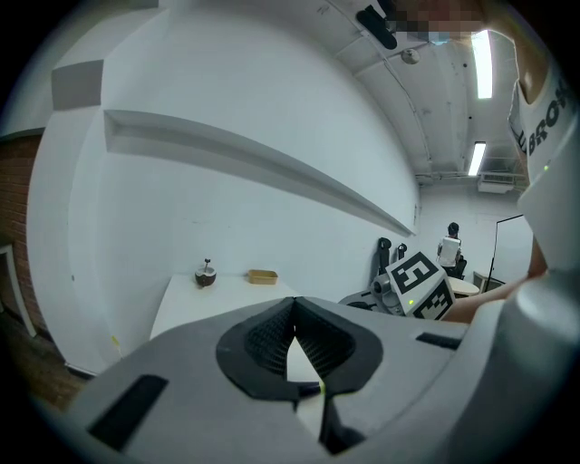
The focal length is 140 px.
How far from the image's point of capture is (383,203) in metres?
1.511

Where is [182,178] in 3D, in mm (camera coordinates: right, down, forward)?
(-557, -260, 566)

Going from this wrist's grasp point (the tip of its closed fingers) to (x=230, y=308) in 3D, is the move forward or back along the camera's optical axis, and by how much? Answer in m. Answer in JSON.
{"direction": "forward", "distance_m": 0.359}

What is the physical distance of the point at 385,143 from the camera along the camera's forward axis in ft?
5.009

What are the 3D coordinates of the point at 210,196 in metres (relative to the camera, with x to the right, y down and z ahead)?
(-0.432, -0.180, 0.657)

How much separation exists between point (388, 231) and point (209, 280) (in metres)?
2.524

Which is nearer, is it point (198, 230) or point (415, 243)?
point (198, 230)

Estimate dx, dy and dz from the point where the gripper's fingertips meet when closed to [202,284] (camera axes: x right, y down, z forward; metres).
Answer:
(-0.424, 0.200, 0.439)

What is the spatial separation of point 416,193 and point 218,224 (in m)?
4.482

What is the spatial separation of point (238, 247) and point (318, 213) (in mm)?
663

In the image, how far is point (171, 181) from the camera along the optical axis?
21.16 inches

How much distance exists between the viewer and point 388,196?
5.228ft

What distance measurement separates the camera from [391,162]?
1.642 m

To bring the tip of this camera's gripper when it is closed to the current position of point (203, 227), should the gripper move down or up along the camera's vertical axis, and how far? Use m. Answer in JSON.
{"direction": "up", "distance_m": 0.069}

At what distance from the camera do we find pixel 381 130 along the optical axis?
1471 mm

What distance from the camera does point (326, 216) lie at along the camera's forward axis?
1148 mm

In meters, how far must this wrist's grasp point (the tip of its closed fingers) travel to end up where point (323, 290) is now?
1.296

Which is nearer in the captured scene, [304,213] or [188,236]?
[188,236]

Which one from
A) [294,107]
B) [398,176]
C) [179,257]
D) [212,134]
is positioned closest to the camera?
[212,134]

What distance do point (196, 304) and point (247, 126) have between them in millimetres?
831

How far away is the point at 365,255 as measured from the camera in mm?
1645

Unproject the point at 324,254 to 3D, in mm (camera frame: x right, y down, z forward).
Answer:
(292, 216, 1186)

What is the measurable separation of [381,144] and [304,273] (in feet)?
6.056

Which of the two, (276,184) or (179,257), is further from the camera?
(276,184)

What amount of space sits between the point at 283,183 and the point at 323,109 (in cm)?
69.8

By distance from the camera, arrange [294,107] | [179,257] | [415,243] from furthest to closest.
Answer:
1. [415,243]
2. [294,107]
3. [179,257]

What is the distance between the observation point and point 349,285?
1.511 meters
